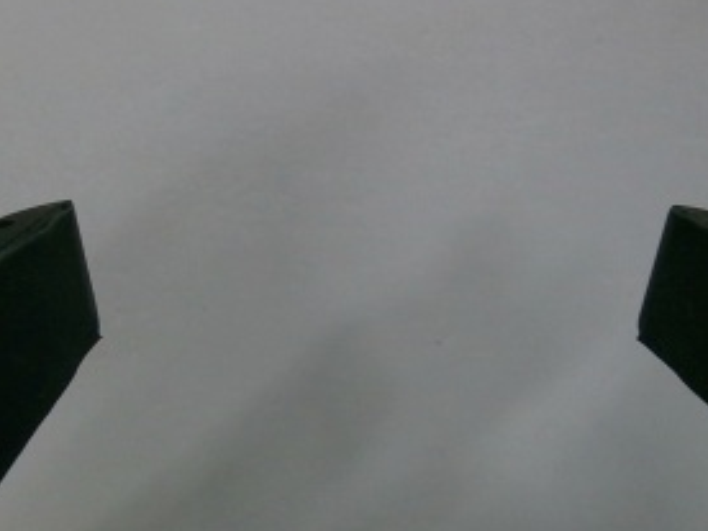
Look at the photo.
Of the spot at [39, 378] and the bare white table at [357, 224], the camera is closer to the spot at [39, 378].
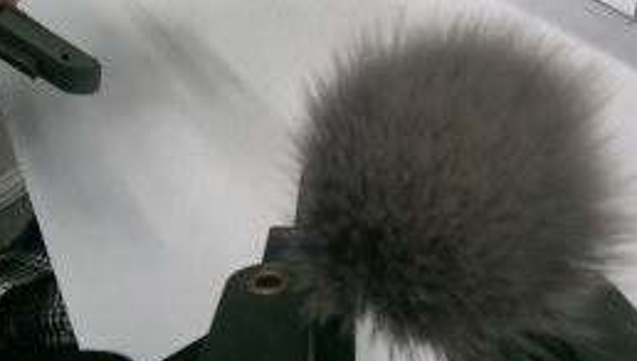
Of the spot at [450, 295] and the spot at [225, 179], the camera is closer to the spot at [450, 295].
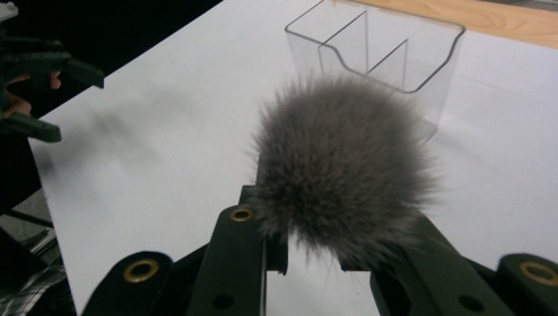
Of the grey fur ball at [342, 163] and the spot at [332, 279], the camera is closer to the grey fur ball at [342, 163].
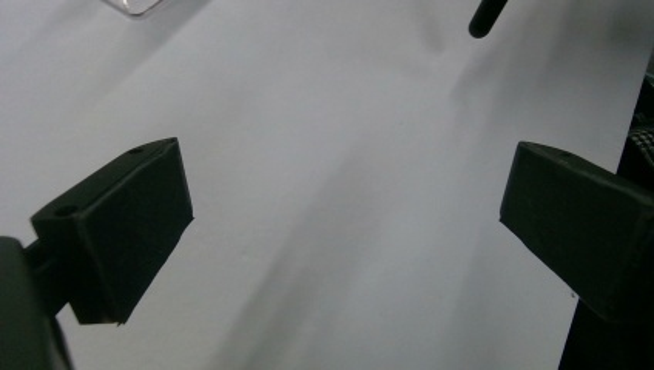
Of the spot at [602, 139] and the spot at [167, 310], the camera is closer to the spot at [167, 310].
